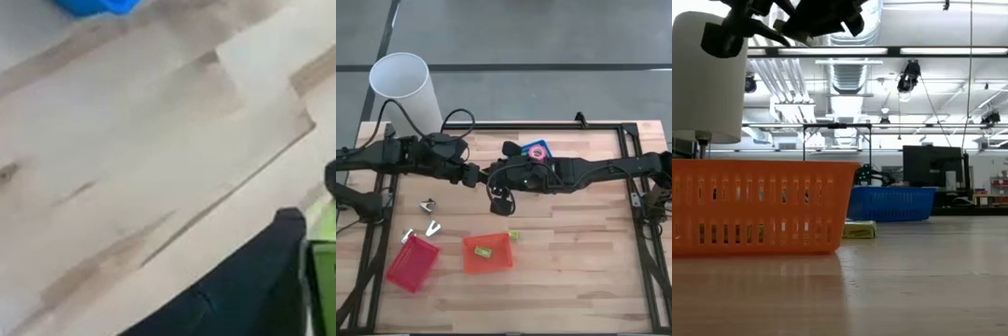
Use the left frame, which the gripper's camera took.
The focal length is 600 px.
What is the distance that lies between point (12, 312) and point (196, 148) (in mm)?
137

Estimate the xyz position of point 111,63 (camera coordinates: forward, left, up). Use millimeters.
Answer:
(376, 31, 62)

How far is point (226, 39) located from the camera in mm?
413

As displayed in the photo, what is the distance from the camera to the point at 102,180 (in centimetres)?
36.4

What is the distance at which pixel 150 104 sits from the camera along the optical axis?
15.04 inches

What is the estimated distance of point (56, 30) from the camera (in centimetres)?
36.6

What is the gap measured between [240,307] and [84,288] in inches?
11.30

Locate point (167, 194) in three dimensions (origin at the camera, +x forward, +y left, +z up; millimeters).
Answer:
(378, -1, -16)

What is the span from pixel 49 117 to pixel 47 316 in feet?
0.347

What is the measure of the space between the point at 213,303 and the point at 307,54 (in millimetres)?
396

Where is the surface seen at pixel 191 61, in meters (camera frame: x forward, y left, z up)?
(0.398, -0.016, 0.069)

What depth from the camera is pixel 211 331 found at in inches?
2.63

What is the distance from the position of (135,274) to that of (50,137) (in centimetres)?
8.9

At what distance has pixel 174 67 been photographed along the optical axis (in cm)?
39.3

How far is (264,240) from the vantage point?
0.306 feet

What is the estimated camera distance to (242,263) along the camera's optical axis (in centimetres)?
8.5

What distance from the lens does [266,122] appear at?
1.370ft

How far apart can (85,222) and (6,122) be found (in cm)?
6.7
